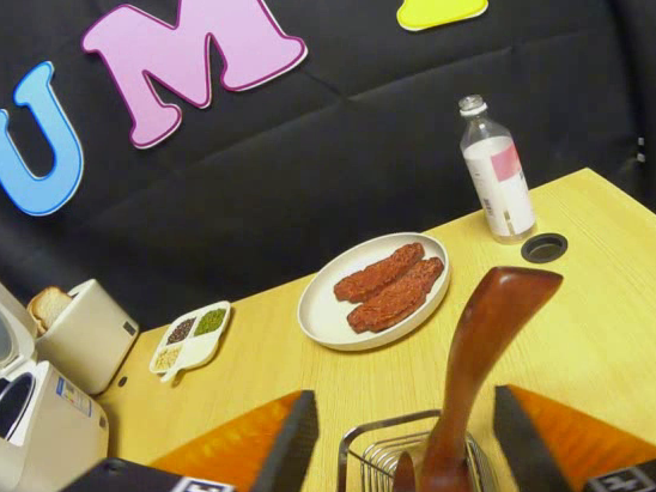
> What's the depth of point 394,76 in this frame?
I'd estimate 53.8 centimeters.
> Which object has the greater depth, point 220,378 or the toaster at 83,335?
The toaster at 83,335 is farther.
> Say the depth of the small bottle at 497,176.
Roughly 36.3 centimeters.
> Looking at this photo, what's the depth of point 579,293?
It's about 29.5 centimeters away.
> Say how far the toaster at 83,335 is from the small bottle at 497,176.
Around 74.7 centimeters.
> Based on this photo, what's the distance between point 632,398 and point 386,335?
I get 24.2 centimeters.
> How far apart are point 183,163 and point 394,76 in real space, point to point?
Close to 39.3 centimeters.
> Estimate how far from the lens point 183,163 is.
Roughly 63.1 centimeters.
